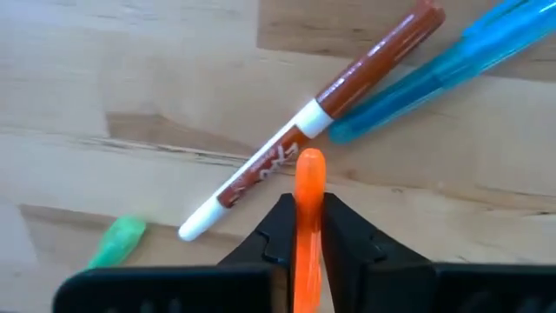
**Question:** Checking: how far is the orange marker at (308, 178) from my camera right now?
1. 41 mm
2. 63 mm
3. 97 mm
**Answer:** 3.

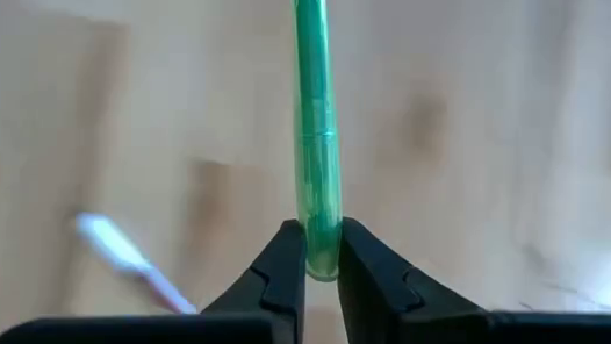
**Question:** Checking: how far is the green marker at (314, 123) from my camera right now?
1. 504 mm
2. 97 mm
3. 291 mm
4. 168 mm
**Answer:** 2.

